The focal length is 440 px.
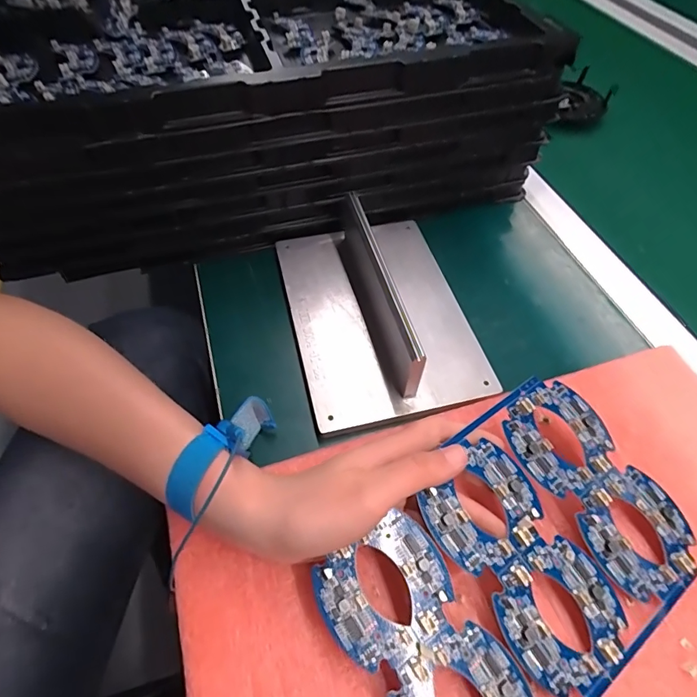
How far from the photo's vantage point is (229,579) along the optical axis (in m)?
0.260

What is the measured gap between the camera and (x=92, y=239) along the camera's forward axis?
359mm

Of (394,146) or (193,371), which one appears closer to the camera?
(193,371)

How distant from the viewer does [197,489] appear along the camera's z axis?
236 millimetres

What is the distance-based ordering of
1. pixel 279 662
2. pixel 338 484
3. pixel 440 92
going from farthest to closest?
pixel 440 92 → pixel 279 662 → pixel 338 484

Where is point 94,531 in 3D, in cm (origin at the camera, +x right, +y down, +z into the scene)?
(-18.6, 13.3, 32.3)

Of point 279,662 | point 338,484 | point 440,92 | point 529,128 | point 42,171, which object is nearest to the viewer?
point 338,484

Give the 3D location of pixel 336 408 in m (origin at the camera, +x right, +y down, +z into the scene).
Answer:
(-0.009, 0.044, 0.324)

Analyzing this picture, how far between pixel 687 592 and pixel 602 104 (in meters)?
0.589

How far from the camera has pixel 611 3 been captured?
2.814 ft

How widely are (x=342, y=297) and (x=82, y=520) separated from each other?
10.24 inches

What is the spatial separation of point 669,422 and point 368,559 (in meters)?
0.238

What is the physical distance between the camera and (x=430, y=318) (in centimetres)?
38.0

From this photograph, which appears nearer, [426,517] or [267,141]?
[426,517]

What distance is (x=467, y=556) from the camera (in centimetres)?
24.5

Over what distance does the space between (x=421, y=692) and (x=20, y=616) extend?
28.9cm

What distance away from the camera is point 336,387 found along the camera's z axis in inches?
13.15

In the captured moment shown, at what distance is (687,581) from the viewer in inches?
10.24

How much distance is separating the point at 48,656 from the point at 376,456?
30.9 cm

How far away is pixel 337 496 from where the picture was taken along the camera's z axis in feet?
0.692

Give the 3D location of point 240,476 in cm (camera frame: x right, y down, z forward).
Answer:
(-5.9, 6.9, 24.1)

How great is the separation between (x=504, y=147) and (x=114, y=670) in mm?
951

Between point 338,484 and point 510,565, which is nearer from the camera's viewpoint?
point 338,484
